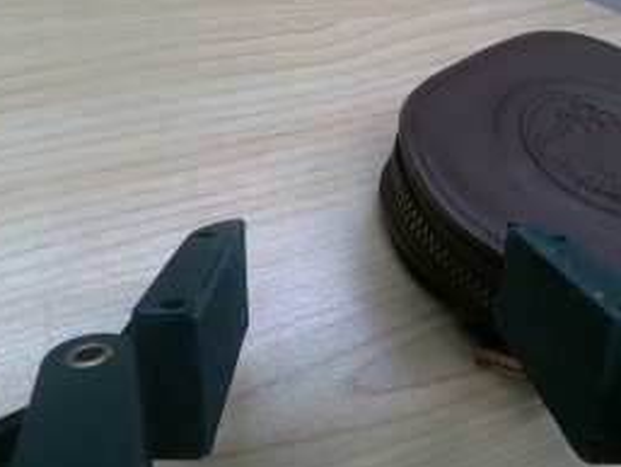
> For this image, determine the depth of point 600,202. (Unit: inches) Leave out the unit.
4.8
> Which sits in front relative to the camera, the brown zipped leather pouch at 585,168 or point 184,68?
brown zipped leather pouch at 585,168
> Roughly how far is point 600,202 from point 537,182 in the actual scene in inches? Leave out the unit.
0.6
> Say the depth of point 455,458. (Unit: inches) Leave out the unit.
4.6
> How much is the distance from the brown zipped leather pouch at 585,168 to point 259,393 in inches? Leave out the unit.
3.8
